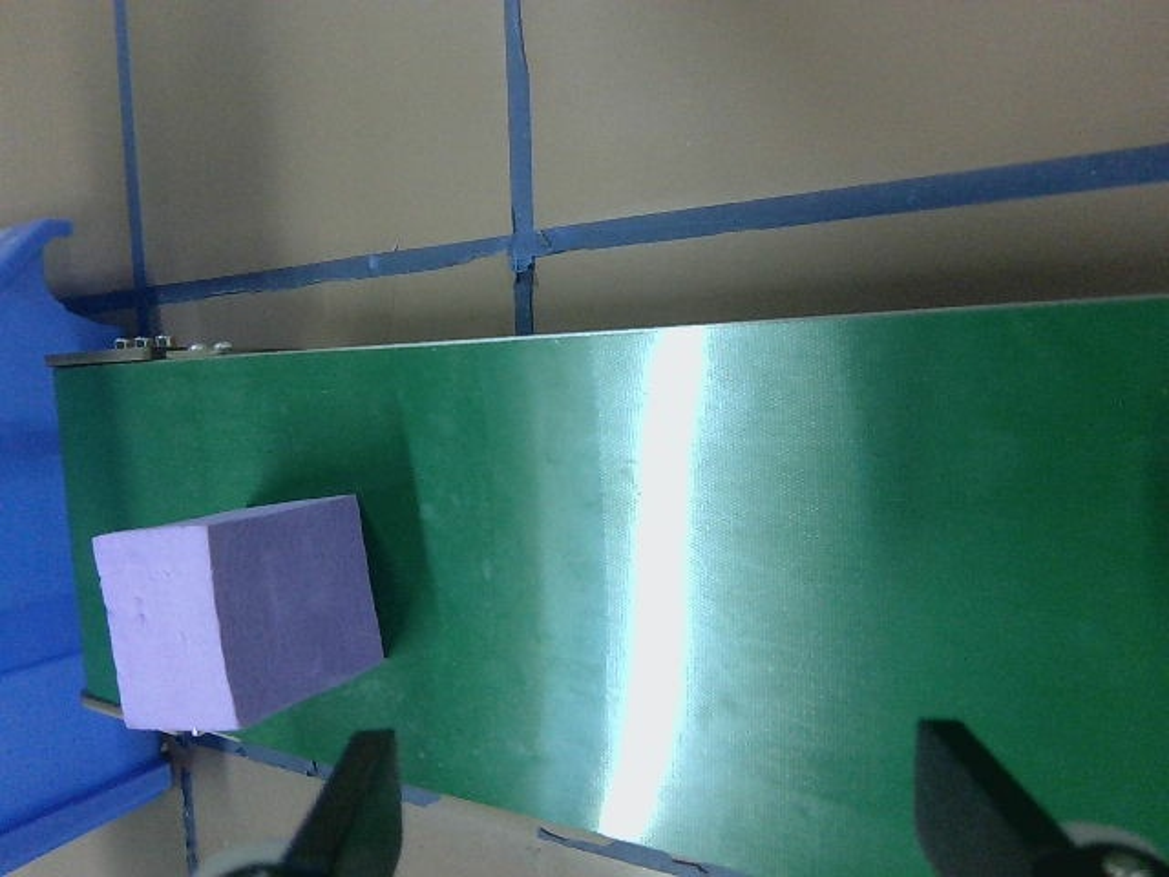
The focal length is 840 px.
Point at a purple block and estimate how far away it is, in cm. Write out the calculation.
Position in the image: (240, 607)
Edge pixels: (223, 514), (259, 723)
Size in the image = √((259 - 223)² + (723 - 514)²) = 212 px
Actual size ≈ 6.2 cm
Distance from the camera = focal length × actual size / size in the image = 840 × 6.2 / 212 = 24.6 cm
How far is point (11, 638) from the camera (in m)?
0.381
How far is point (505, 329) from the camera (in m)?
0.335
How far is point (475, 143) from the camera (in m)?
0.332
